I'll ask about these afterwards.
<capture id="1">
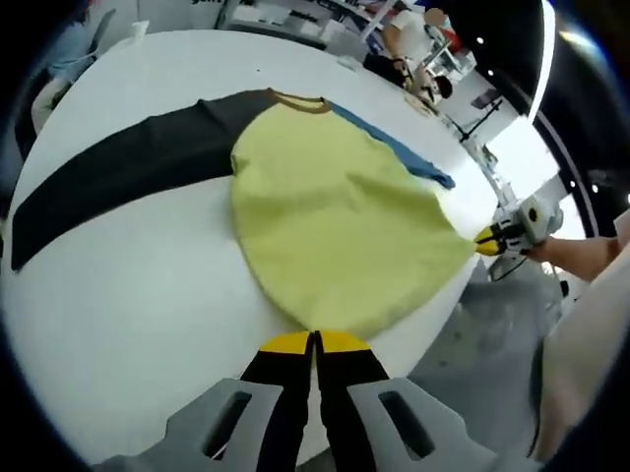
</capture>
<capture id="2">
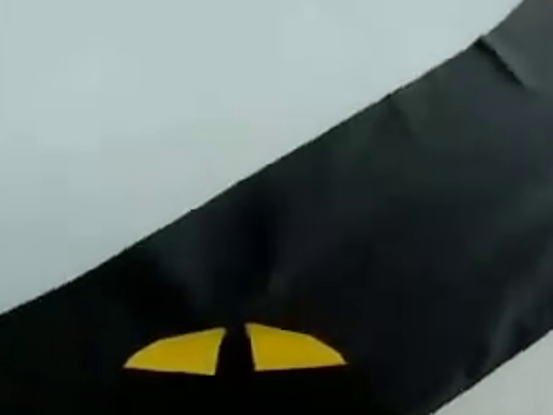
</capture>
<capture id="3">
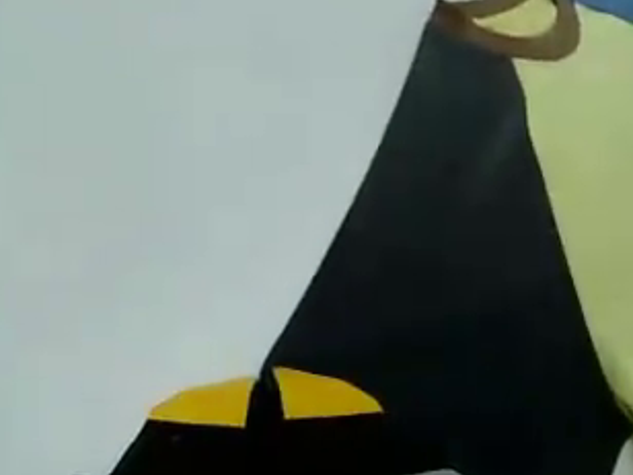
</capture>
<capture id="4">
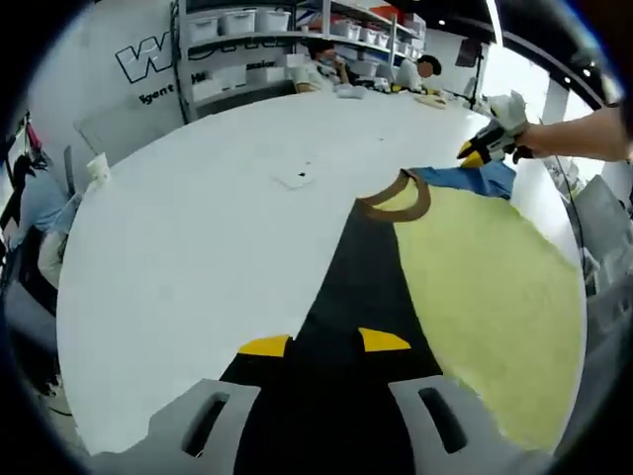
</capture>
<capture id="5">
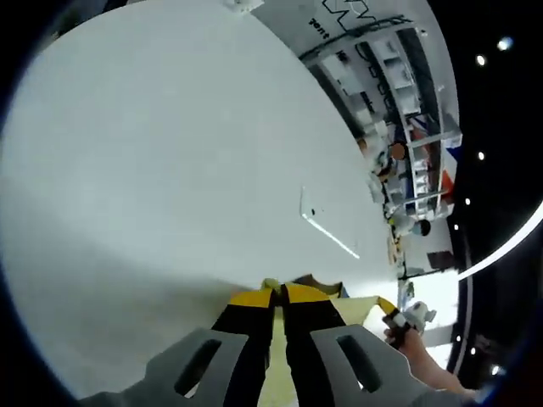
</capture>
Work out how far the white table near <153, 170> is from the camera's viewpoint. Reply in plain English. The distance between the camera and the white table near <153, 170> comes out to 4.7 inches.
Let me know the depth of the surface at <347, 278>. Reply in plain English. The depth of the surface at <347, 278> is 13.9 inches.
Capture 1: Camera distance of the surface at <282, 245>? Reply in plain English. The distance between the lens and the surface at <282, 245> is 7.0 inches.
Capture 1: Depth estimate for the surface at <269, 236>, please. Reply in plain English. The surface at <269, 236> appears at a camera distance of 7.1 inches.
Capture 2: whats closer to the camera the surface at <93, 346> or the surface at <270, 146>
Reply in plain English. When the surface at <93, 346> and the surface at <270, 146> are compared by distance to the camera, the closer is the surface at <93, 346>.
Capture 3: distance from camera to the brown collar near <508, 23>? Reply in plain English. The z-distance from the camera to the brown collar near <508, 23> is 8.5 inches.
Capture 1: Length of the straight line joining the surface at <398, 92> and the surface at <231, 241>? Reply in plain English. The 3D distance between the surface at <398, 92> and the surface at <231, 241> comes to 54.1 inches.
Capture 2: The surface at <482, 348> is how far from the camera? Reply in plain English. The depth of the surface at <482, 348> is 5.5 inches.
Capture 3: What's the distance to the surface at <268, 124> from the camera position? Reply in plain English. Along the camera's viewing axis, the surface at <268, 124> is 6.7 inches out.
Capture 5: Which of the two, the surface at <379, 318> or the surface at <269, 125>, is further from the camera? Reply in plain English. Looking at the surface at <379, 318> and the surface at <269, 125>, the one further back is the surface at <379, 318>.
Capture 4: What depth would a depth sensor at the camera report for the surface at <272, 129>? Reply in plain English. The camera is separated from the surface at <272, 129> by 17.0 inches.
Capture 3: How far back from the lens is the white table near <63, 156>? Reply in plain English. The white table near <63, 156> lies at roughly 6.1 inches from the camera.
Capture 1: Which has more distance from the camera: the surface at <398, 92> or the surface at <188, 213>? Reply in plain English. Comparing the surface at <398, 92> and the surface at <188, 213>, the more distant object is the surface at <398, 92>.
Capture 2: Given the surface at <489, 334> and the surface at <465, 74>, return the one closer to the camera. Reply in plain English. Comparing how far the surface at <489, 334> and the surface at <465, 74> are from the camera, the nearer is the surface at <489, 334>.
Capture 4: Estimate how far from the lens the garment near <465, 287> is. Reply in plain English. Relative to the camera, the garment near <465, 287> sits at a depth of 6.7 inches.
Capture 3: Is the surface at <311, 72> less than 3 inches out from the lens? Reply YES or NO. NO
